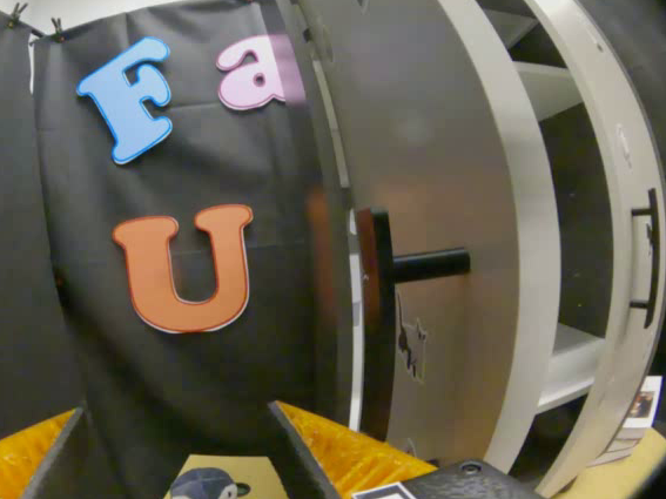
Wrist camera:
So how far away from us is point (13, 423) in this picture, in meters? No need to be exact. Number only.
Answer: 0.53
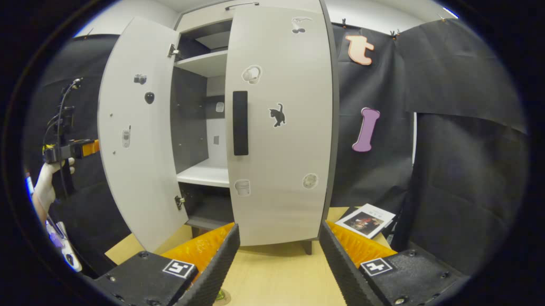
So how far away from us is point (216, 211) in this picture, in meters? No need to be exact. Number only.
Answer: 0.61
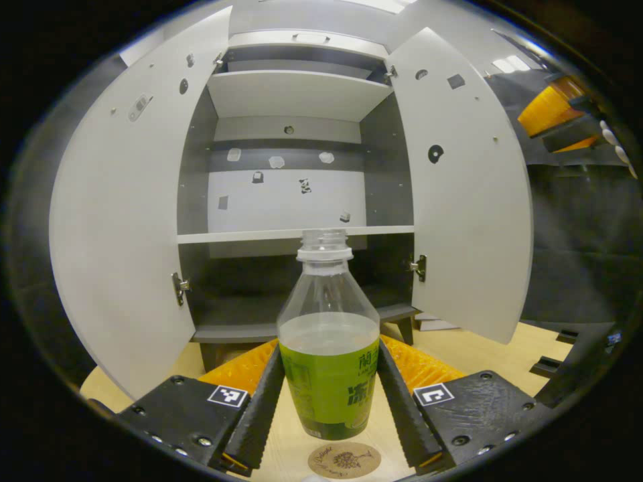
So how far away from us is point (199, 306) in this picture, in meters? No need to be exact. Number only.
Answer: 0.41
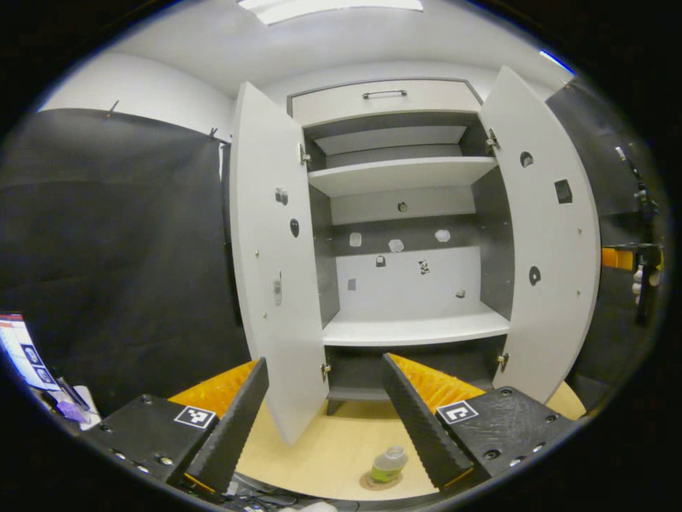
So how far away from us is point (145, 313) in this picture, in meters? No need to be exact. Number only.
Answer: 0.68
